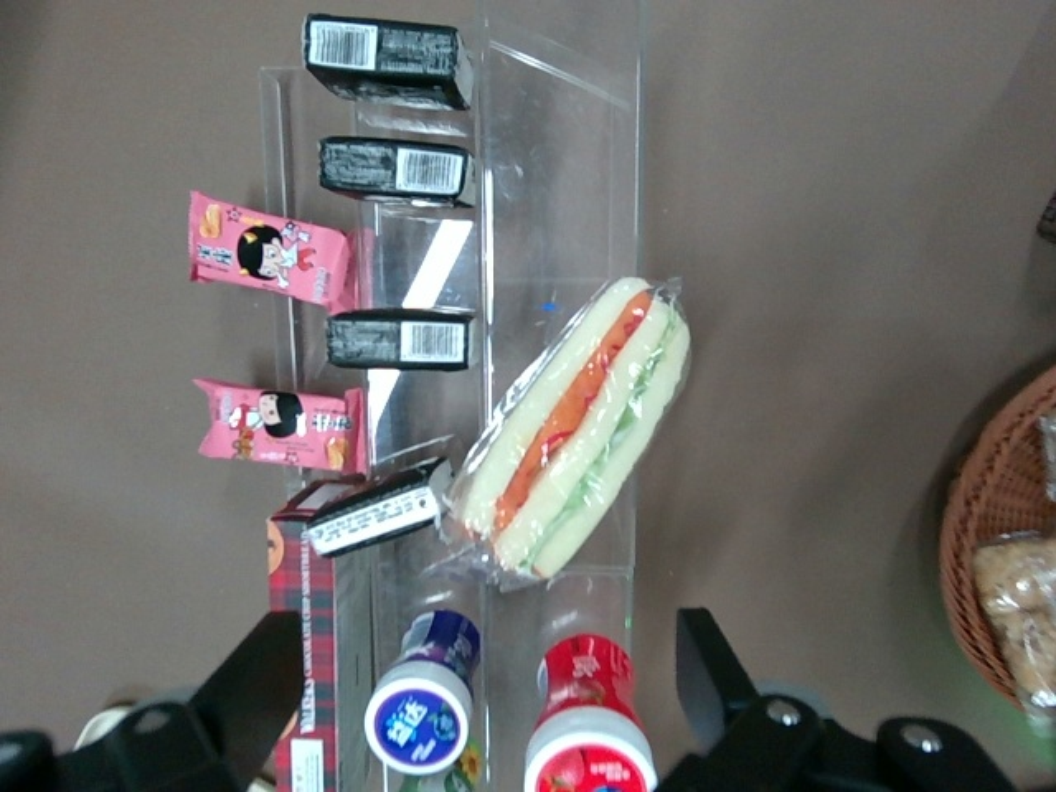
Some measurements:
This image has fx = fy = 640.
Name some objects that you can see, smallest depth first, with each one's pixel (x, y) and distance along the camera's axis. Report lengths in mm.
1. wrapped sandwich: [558, 449], 240 mm
2. black snack package: [411, 65], 302 mm
3. black snack package: [424, 174], 309 mm
4. black snack package: [398, 339], 324 mm
5. black snack package: [406, 500], 337 mm
6. pink snack package: [226, 243], 397 mm
7. red plaid box: [324, 748], 398 mm
8. pink snack package: [309, 431], 414 mm
9. wrapped bread: [1013, 573], 422 mm
10. brown wicker basket: [999, 489], 439 mm

